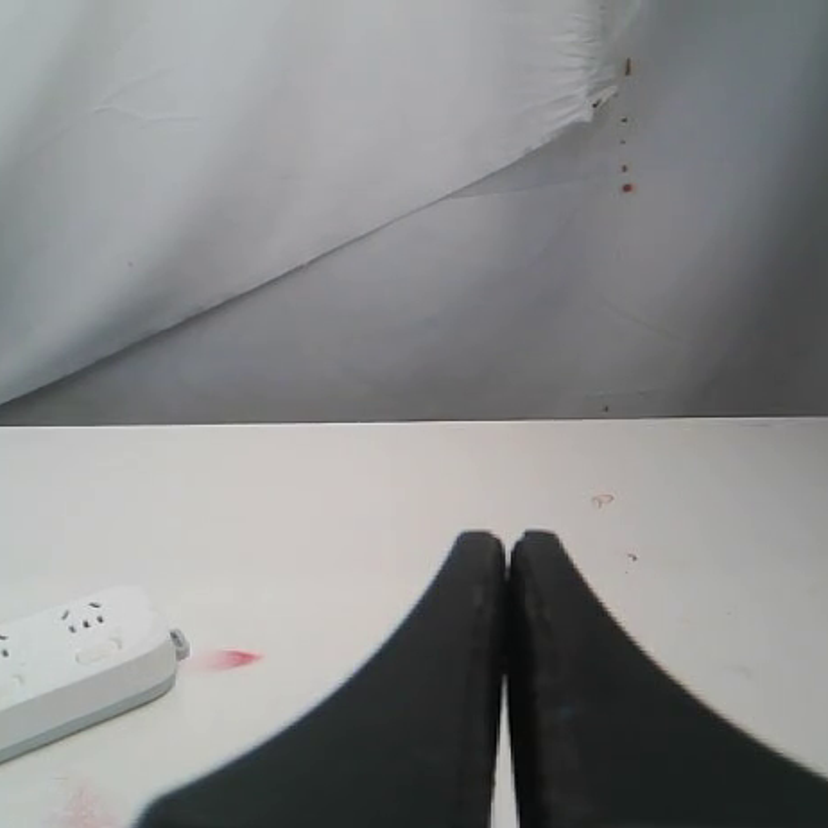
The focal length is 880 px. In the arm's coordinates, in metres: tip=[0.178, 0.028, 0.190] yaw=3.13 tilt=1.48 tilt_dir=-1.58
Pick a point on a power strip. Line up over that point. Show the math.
Power strip: pixel (8, 689)
Spot straight below the gripper: below the image
Error right in the image ≈ -0.222 m
Error up in the image ≈ 0.208 m
Image right, in the arm's axes = (cos(yaw), sin(yaw)) = (cos(3.13), sin(3.13)) = (-1.000, 0.012)
Image up, in the arm's axes = (-sin(yaw), cos(yaw)) = (-0.012, -1.000)
Move = error right × image right + error up × image up = -0.222 × (-1.000, 0.012) + 0.208 × (-0.012, -1.000) = (0.220, -0.211) m
Goal = tip + move = (0.178, 0.028) + (0.220, -0.211) = (0.398, -0.183) m
Length of the move = √(0.220² + (-0.211)²) = 0.305 m
Lined up already (within 0.02 m)? 0.305 ≥ 0.02, so no
